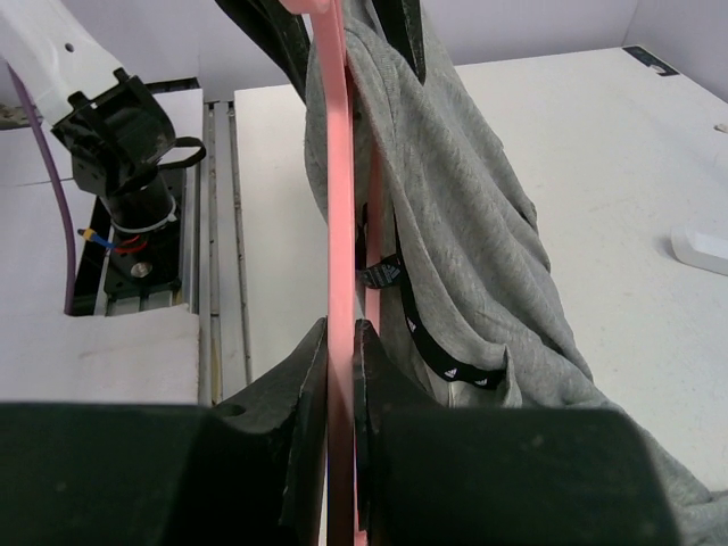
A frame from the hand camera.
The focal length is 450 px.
- The spot at 603,80 — depth?
- ~692 mm
- Can you see the bar?
- yes
- Find the shirt. Give the pixel, then the depth in millimeters. If it isn't there, say "NOT_FOUND".
- 455,205, 200 mm
